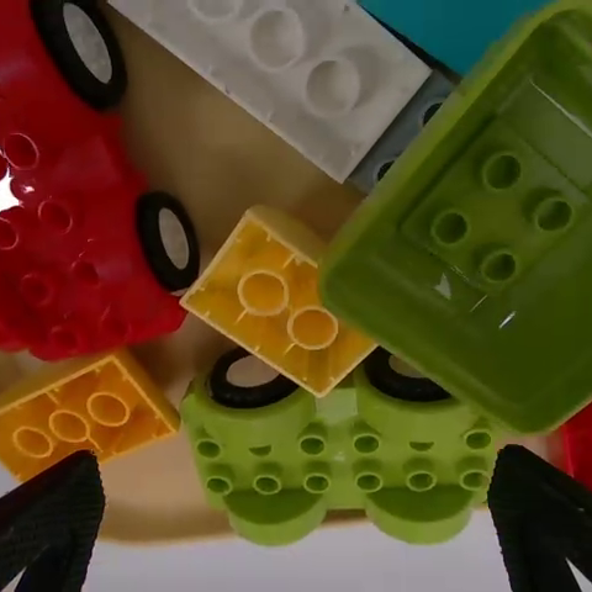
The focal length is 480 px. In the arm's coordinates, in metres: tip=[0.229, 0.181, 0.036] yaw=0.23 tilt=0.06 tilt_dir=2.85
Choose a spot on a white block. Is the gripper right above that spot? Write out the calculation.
White block: at (274, 62)
Where the gripper would land: (305, 370)
Gap right in the image ≈ -0.008 m
Gap up in the image ≈ 0.075 m
Image right, in the arm's axes = (cos(yaw), sin(yaw)) = (cos(0.23), sin(0.23)) = (0.974, 0.228)
Image up, in the arm's axes = (-sin(yaw), cos(yaw)) = (-0.228, 0.974)
Move = gap right · image right + gap up · image up = -0.008 · (0.974, 0.228) + 0.075 · (-0.228, 0.974) = (-0.025, 0.071) m
Goal = tip + move = (0.229, 0.181) + (-0.025, 0.071) = (0.204, 0.252) m
Distance to move = √((-0.025)² + 0.071²) = 0.075 m
Lined up (within 0.02 m)? 0.075 ≥ 0.02, so no
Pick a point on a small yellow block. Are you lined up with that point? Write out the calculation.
Small yellow block: at (263, 296)
Where the gripper would land: (305, 370)
Gap right in the image ≈ -0.011 m
Gap up in the image ≈ 0.020 m
Image right, in the arm's axes = (cos(yaw), sin(yaw)) = (cos(0.23), sin(0.23)) = (0.974, 0.228)
Image up, in the arm's axes = (-sin(yaw), cos(yaw)) = (-0.228, 0.974)
Move = gap right · image right + gap up · image up = -0.011 · (0.974, 0.228) + 0.020 · (-0.228, 0.974) = (-0.015, 0.017) m
Goal = tip + move = (0.229, 0.181) + (-0.015, 0.017) = (0.214, 0.198) m
Distance to move = √((-0.015)² + 0.017²) = 0.023 m
Lined up (within 0.02 m)? 0.023 ≥ 0.02, so no
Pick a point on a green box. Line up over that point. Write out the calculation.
Green box: at (482, 308)
Where the gripper would land: (305, 370)
Gap right in the image ≈ 0.041 m
Gap up in the image ≈ 0.024 m
Image right, in the arm's axes = (cos(yaw), sin(yaw)) = (cos(0.23), sin(0.23)) = (0.974, 0.228)
Image up, in the arm's axes = (-sin(yaw), cos(yaw)) = (-0.228, 0.974)
Move = gap right · image right + gap up · image up = 0.041 · (0.974, 0.228) + 0.024 · (-0.228, 0.974) = (0.034, 0.033) m
Goal = tip + move = (0.229, 0.181) + (0.034, 0.033) = (0.263, 0.214) m
Distance to move = √(0.034² + 0.033²) = 0.047 m
Lined up before moving (within 0.02 m)? 0.047 ≥ 0.02, so no
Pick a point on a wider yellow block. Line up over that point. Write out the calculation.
Wider yellow block: at (79, 417)
Where the gripper would land: (305, 370)
Gap right in the image ≈ -0.069 m
Gap up in the image ≈ -0.023 m
Image right, in the arm's axes = (cos(yaw), sin(yaw)) = (cos(0.23), sin(0.23)) = (0.974, 0.228)
Image up, in the arm's axes = (-sin(yaw), cos(yaw)) = (-0.228, 0.974)
Move = gap right · image right + gap up · image up = -0.069 · (0.974, 0.228) + (-0.023) · (-0.228, 0.974) = (-0.062, -0.038) m
Goal = tip + move = (0.229, 0.181) + (-0.062, -0.038) = (0.167, 0.143) m
Distance to move = √((-0.062)² + (-0.038)²) = 0.073 m
Lined up before moving (within 0.02 m)? 0.073 ≥ 0.02, so no
